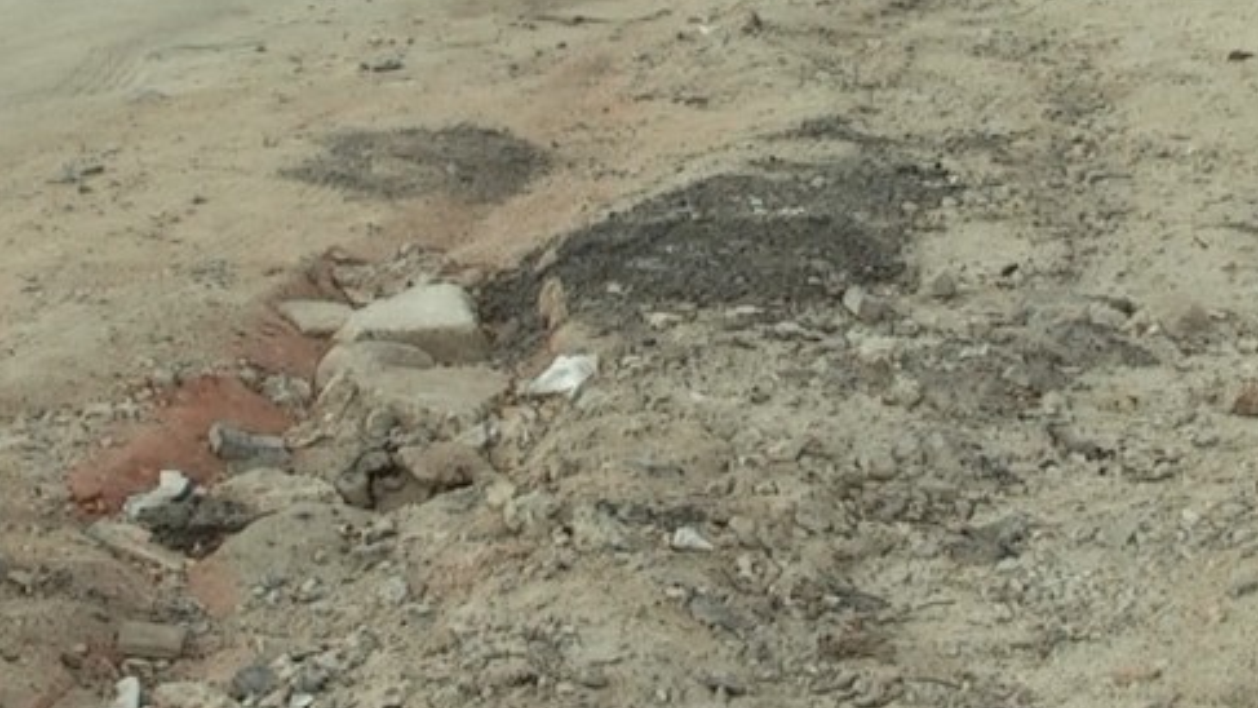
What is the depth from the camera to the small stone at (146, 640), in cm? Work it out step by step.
Edge pixels: (115, 636), (186, 644)
True size parallel to the image plane ~ 14.1 cm
Apparent size = sqrt((186 - 115)**2 + (644 - 636)**2) = 71 px
Focal length ~ 2880 px
Distance = focal length * true size / apparent size = 2880 * 14.1 / 71 = 571.9 cm
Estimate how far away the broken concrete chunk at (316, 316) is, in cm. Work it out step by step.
Edge pixels: (278, 309), (355, 312)
True size parallel to the image plane ~ 20.0 cm
Apparent size = sqrt((355 - 278)**2 + (312 - 309)**2) = 77 px
Distance = focal length * true size / apparent size = 2880 * 20.0 / 77 = 748.1 cm
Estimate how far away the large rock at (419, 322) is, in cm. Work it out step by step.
Edge pixels: (342, 325), (485, 351)
True size parallel to the image plane ~ 36.7 cm
Apparent size = sqrt((485 - 342)**2 + (351 - 325)**2) = 145 px
Distance = focal length * true size / apparent size = 2880 * 36.7 / 145 = 728.9 cm
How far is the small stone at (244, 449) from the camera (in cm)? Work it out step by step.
Edge pixels: (209, 442), (290, 457)
True size parallel to the image plane ~ 19.0 cm
Apparent size = sqrt((290 - 209)**2 + (457 - 442)**2) = 82 px
Distance = focal length * true size / apparent size = 2880 * 19.0 / 82 = 667.3 cm
